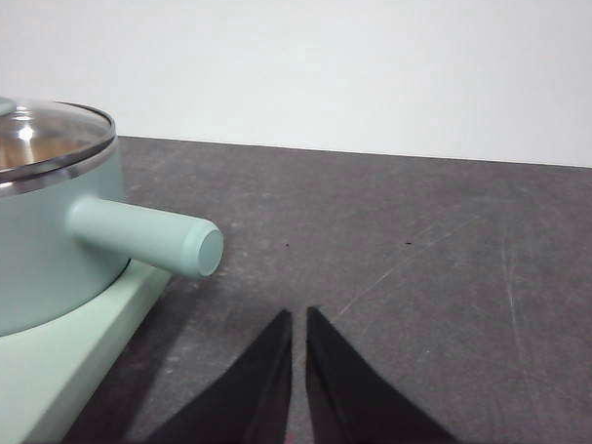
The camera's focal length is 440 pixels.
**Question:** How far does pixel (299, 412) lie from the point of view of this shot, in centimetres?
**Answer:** 27.1 centimetres from the camera.

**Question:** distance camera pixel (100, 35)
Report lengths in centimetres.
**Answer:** That's 69.4 centimetres.

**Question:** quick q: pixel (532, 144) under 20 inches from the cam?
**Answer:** No.

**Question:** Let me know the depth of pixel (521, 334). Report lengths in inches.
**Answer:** That's 13.4 inches.

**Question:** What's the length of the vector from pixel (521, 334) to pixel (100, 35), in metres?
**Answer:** Estimated: 0.707 metres.

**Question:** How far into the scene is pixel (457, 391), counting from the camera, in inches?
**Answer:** The camera is 11.4 inches from pixel (457, 391).

